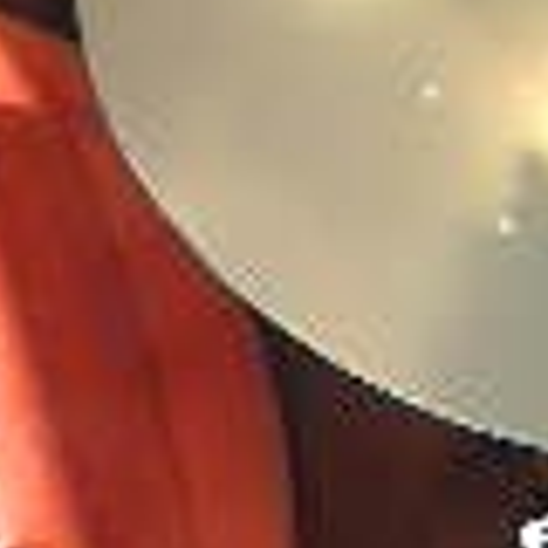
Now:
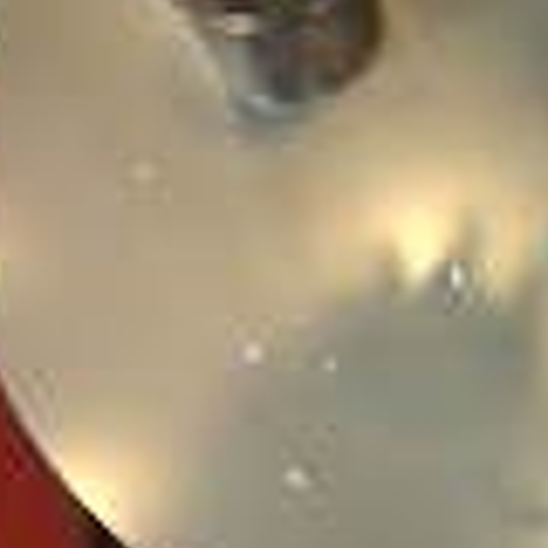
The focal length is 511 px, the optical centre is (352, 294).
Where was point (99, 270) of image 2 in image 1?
[249, 66]
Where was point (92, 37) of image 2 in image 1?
out of view
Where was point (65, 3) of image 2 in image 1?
out of view
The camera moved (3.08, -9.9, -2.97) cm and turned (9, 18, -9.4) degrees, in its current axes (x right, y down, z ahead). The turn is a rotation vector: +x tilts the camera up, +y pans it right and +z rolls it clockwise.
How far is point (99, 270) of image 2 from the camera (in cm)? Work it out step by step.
Match in image 1: (249, 66)
Lens distortion: too large to triangulate
Depth ~ 32.6 cm
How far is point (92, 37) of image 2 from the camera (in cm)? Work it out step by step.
Match in image 1: out of view, so can't triangulate
Depth ~ 34.5 cm
